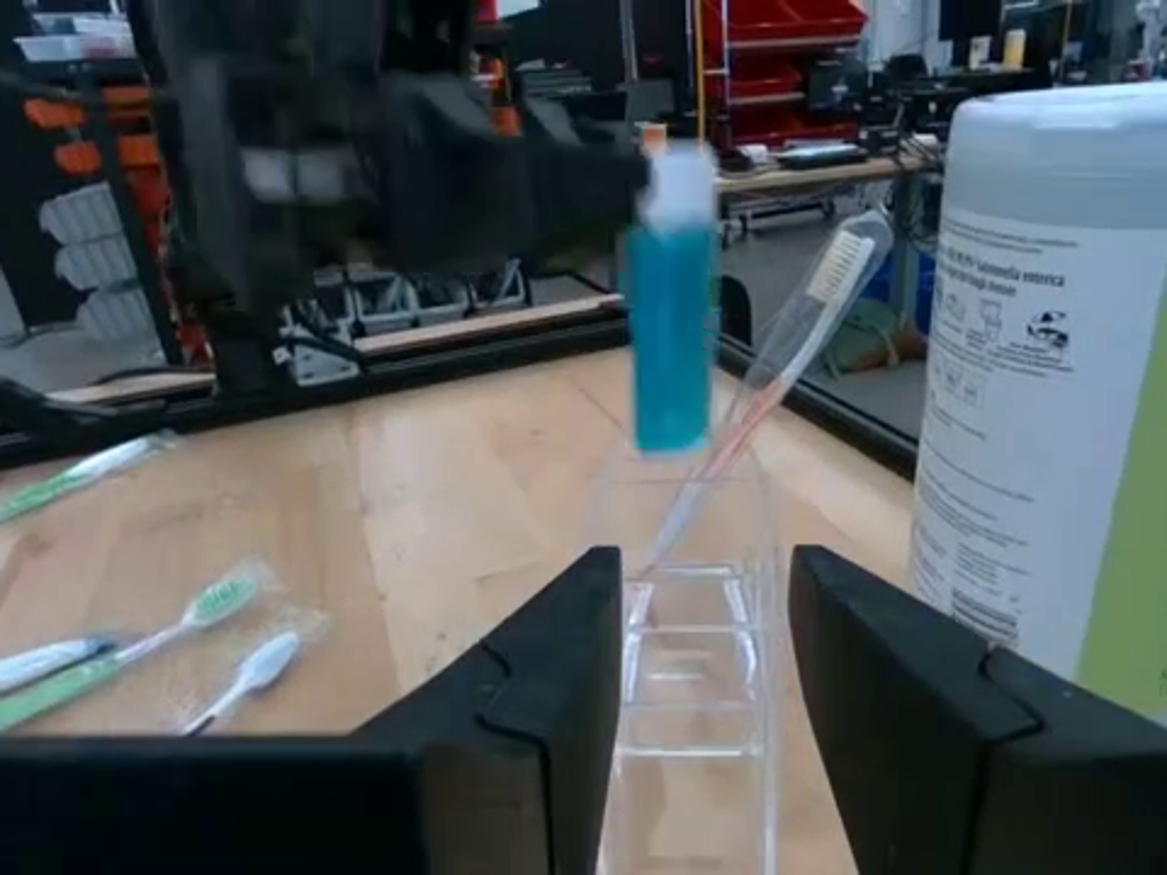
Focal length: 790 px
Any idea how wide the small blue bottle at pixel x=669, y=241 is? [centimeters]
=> About 2.5 centimeters.
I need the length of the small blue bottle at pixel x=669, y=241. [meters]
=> About 0.091 meters.
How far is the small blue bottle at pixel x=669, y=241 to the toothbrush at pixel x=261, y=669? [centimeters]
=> About 25.4 centimeters.
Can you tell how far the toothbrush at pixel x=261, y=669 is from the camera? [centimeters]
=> About 33.7 centimeters.
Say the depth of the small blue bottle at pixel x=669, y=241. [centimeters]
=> About 23.3 centimeters.
